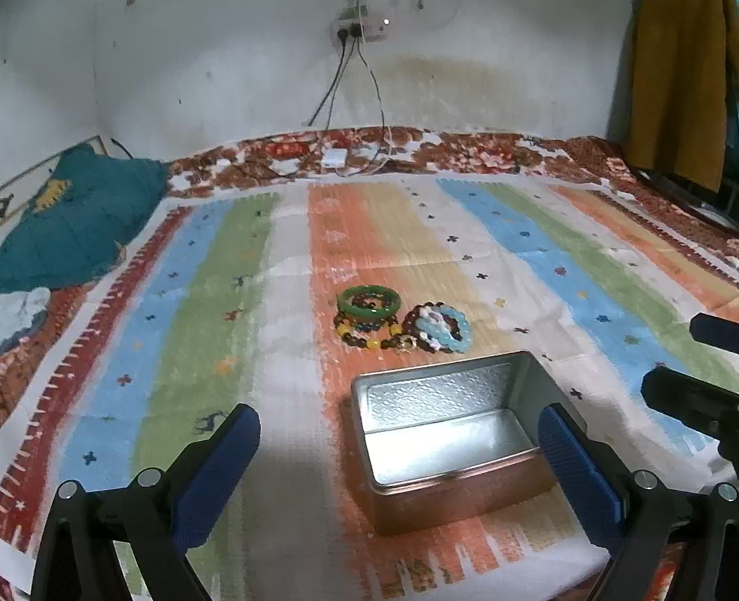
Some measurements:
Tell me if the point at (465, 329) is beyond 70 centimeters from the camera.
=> no
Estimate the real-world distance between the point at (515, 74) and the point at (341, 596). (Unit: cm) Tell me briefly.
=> From the point at (515, 74) to the point at (341, 596) it is 144.6 centimeters.
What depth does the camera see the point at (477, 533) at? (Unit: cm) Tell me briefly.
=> The distance from the camera to the point at (477, 533) is 18.5 centimeters.
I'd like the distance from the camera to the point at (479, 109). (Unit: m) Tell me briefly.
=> In this image, the depth of the point at (479, 109) is roughly 1.073 meters.
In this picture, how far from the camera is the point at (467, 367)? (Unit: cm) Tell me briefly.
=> In camera coordinates, the point at (467, 367) has a depth of 24.4 centimeters.
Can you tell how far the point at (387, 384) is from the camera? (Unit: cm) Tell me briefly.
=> The distance from the camera to the point at (387, 384) is 23.8 centimeters.
